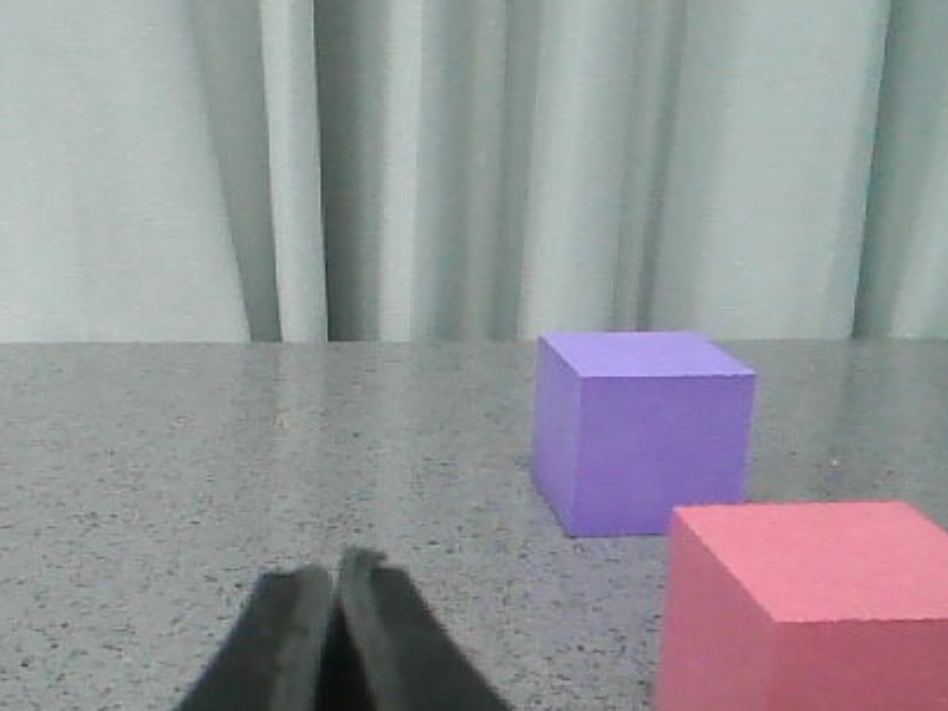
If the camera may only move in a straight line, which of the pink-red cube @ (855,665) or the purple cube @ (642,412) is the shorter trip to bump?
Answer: the pink-red cube
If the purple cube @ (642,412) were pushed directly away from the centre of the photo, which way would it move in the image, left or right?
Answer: right
